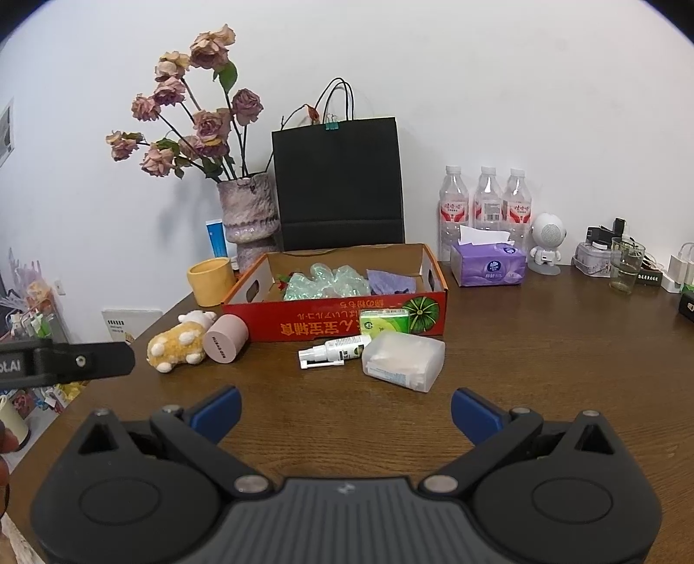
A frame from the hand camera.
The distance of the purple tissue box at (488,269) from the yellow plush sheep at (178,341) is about 21.3 inches.
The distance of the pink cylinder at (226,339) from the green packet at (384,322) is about 8.5 inches.
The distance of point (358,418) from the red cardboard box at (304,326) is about 6.9 inches.
